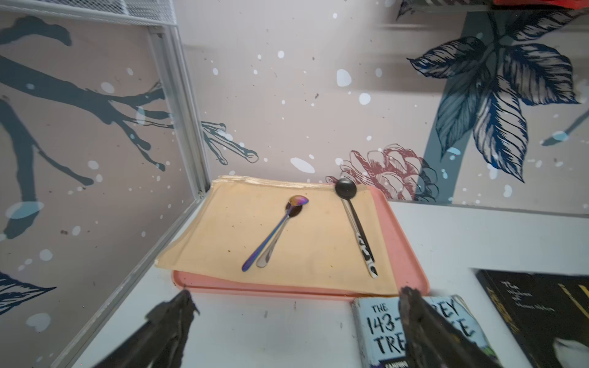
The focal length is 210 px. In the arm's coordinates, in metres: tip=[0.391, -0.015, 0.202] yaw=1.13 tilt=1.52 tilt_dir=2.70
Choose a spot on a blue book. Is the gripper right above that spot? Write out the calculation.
Blue book: pixel (379, 328)
Going straight down, the gripper lands: below the image
Gap right in the image ≈ 0.107 m
Gap up in the image ≈ 0.075 m
Image right, in the arm's axes = (cos(yaw), sin(yaw)) = (cos(1.13), sin(1.13)) = (0.427, 0.904)
Image up, in the arm's axes = (-sin(yaw), cos(yaw)) = (-0.904, 0.427)
Move = gap right × image right + gap up × image up = 0.107 × (0.427, 0.904) + 0.075 × (-0.904, 0.427) = (-0.022, 0.129) m
Goal = tip + move = (0.391, -0.015) + (-0.022, 0.129) = (0.369, 0.114) m
Length of the move = √((-0.022)² + 0.129²) = 0.131 m
Lined up (within 0.02 m)? 0.131 ≥ 0.02, so no
